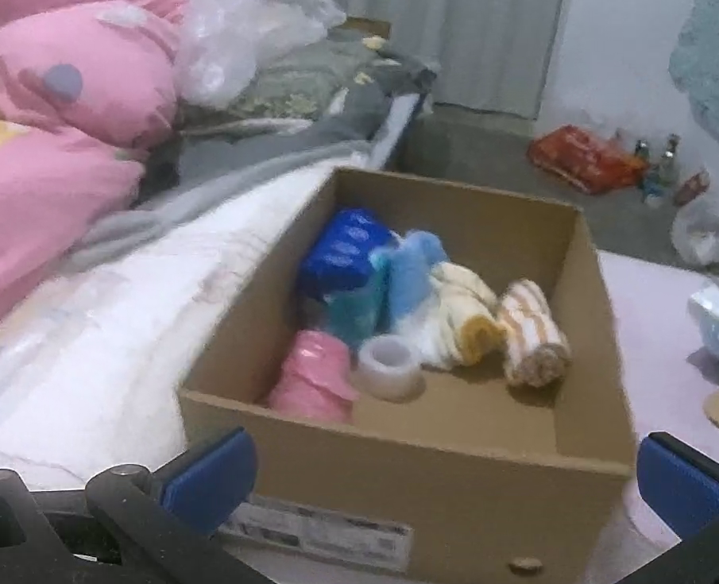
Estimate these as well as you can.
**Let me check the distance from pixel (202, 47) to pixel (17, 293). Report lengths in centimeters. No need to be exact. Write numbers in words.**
forty-six centimetres

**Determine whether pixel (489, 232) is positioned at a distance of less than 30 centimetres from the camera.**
no

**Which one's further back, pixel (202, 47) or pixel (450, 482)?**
pixel (202, 47)

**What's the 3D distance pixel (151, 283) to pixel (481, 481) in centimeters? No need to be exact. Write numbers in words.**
twenty-six centimetres

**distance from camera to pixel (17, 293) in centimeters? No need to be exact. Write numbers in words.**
thirty-seven centimetres

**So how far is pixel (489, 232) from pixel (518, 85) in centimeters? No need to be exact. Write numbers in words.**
two hundred fifty-eight centimetres

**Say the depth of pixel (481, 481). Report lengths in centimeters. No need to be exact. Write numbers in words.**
twenty-four centimetres

